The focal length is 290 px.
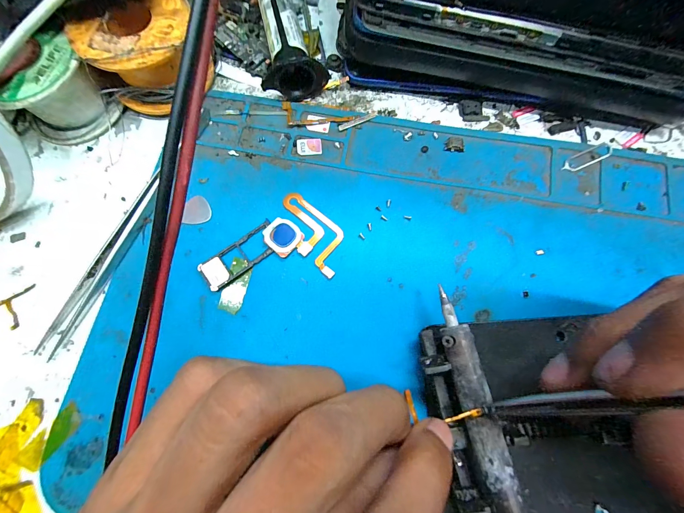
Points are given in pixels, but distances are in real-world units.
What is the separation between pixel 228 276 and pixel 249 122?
0.271 ft

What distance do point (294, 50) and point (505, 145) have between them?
114mm

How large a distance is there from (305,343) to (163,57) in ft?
0.46

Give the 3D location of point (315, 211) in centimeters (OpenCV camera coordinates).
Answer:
(-1.3, -2.2, 14.2)

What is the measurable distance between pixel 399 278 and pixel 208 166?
109 mm

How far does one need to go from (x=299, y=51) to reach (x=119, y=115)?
0.10 meters

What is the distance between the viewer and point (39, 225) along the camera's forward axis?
143 millimetres

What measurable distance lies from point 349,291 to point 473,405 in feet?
0.21

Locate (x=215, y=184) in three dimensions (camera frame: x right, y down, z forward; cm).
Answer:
(-6.3, -3.6, 14.6)

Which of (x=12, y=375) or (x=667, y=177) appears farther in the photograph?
(x=667, y=177)

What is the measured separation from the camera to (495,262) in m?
0.14

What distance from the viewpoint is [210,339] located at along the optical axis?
0.419ft

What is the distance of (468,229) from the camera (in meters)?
0.14

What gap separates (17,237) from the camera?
141mm

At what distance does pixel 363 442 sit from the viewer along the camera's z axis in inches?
2.48

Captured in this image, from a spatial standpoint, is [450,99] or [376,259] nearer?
[376,259]

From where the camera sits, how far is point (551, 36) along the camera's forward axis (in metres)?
0.12

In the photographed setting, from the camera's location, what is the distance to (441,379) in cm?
11.4

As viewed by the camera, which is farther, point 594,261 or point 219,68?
point 219,68

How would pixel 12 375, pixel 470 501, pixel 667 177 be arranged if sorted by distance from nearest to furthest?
pixel 470 501 < pixel 12 375 < pixel 667 177

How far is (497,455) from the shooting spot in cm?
9.6

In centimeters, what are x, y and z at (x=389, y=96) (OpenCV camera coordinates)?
(2.6, -8.7, 16.0)

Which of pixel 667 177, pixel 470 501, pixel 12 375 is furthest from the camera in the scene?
pixel 667 177
